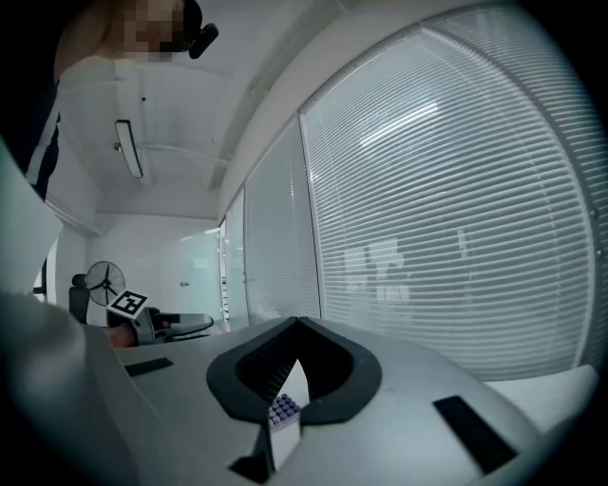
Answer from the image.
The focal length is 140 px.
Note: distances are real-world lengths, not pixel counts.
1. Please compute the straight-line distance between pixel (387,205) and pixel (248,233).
1.24 m
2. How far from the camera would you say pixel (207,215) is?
2.62 m
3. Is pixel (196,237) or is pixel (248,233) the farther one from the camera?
pixel (196,237)
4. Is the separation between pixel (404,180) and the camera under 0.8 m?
yes
